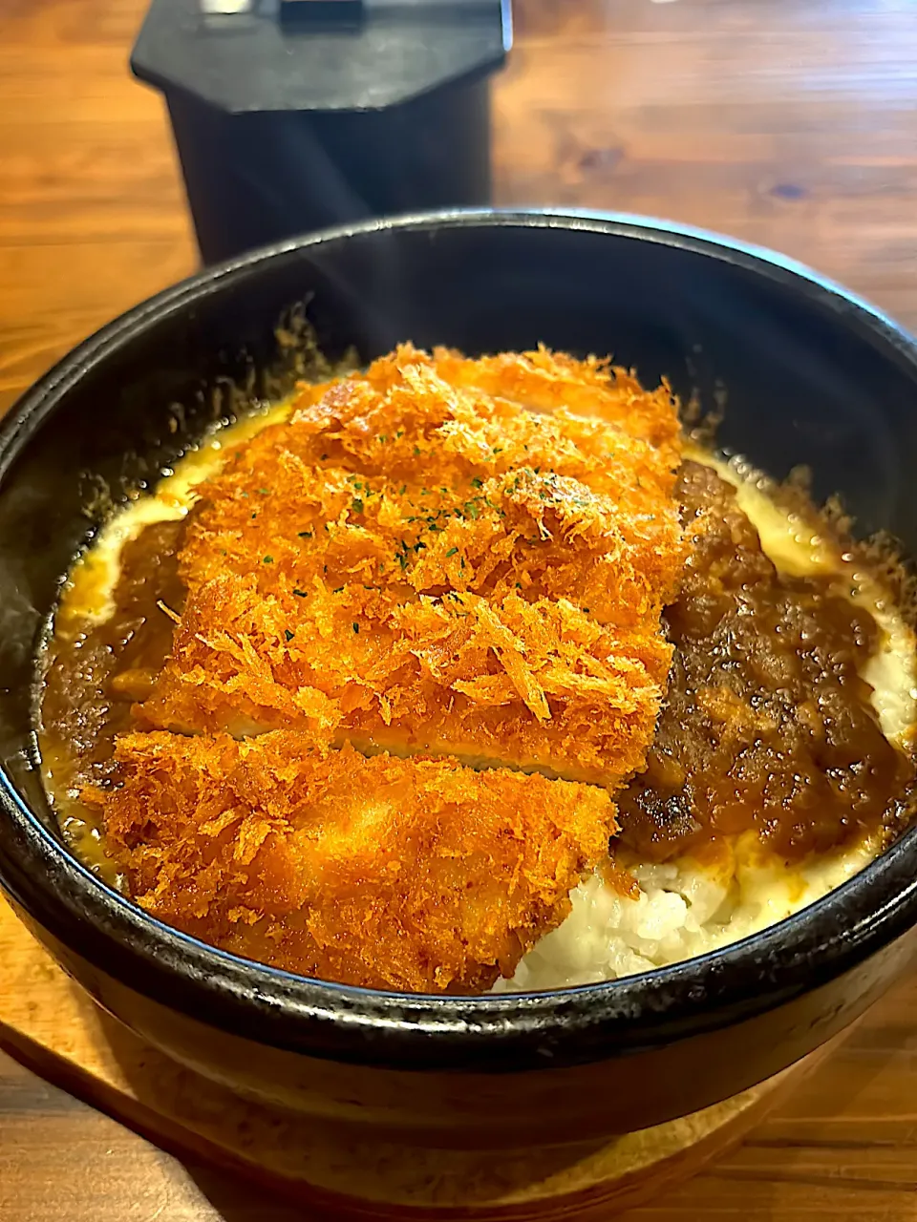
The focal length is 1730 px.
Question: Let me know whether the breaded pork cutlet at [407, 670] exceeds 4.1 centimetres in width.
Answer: yes

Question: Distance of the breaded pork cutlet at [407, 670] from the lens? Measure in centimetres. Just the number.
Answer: 29.2

